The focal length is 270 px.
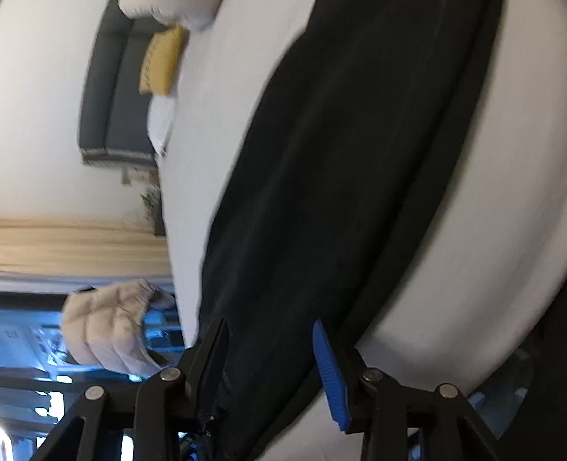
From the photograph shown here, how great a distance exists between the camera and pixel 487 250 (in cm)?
10.6

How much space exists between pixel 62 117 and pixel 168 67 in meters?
1.046

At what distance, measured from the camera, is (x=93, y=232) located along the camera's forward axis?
173.1cm

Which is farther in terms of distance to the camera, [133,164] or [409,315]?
[133,164]

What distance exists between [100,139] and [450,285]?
7.085ft

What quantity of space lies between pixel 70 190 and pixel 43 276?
0.789 meters

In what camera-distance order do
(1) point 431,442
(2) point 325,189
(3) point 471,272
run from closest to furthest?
(1) point 431,442 < (3) point 471,272 < (2) point 325,189

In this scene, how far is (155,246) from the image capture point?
1.904 m

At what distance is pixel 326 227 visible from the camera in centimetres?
17.4

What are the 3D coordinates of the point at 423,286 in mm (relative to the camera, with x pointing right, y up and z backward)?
(82, -31, -138)

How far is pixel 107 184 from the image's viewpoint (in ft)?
5.969

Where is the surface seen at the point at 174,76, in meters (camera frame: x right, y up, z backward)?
(-0.597, 0.887, -1.242)

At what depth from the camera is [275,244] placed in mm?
212

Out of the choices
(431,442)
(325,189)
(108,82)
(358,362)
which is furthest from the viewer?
(108,82)

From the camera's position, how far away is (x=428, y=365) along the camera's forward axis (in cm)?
12.4

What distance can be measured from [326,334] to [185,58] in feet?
5.735

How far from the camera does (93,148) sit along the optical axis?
156.5 cm

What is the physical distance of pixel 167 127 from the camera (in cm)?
138.0

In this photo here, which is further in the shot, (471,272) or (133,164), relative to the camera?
(133,164)

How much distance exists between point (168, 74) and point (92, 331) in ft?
4.583

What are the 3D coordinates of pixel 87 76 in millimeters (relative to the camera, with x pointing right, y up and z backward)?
(-1323, 1114, -1239)

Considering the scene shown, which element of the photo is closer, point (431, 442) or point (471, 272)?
point (431, 442)

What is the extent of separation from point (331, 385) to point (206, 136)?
63.6 centimetres
